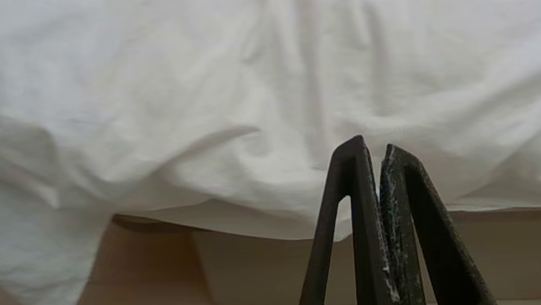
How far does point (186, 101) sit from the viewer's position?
428 millimetres

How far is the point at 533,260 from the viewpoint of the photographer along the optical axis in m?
0.730

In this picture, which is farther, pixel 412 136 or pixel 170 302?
pixel 170 302

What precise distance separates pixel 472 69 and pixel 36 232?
47.7cm

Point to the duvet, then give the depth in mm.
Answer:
(340, 32), 423 mm

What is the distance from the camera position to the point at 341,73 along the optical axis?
0.429m

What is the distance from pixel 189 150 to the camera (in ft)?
1.414

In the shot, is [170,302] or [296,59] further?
[170,302]

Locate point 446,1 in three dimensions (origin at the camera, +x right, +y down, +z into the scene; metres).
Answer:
(0.144, -0.123, 0.405)

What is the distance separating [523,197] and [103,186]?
0.411 metres

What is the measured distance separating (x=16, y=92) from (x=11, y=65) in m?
0.022

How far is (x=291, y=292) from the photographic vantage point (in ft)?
2.644

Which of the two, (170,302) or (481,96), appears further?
(170,302)

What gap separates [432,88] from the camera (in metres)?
0.406

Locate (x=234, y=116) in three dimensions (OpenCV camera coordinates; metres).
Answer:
(-0.028, -0.029, 0.427)

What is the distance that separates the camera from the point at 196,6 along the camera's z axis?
1.452ft

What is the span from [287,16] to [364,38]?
6.7cm

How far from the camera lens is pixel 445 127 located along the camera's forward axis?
40.5cm
